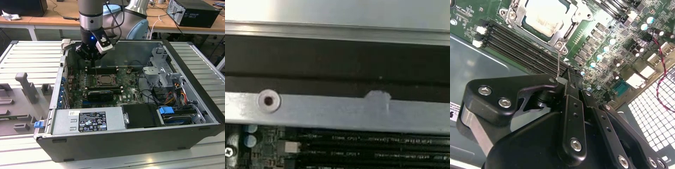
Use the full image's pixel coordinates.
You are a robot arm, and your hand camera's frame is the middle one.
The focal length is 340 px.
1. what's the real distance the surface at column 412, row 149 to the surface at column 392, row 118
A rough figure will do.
My estimate is 16 cm.
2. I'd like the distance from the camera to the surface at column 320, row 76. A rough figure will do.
Approximately 7 cm.
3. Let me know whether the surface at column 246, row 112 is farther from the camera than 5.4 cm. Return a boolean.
true
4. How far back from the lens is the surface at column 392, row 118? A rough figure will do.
The camera is 7 cm from the surface at column 392, row 118.
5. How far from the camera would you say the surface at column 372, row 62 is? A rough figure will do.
Around 7 cm.
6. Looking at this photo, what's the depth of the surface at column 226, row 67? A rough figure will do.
Around 7 cm.
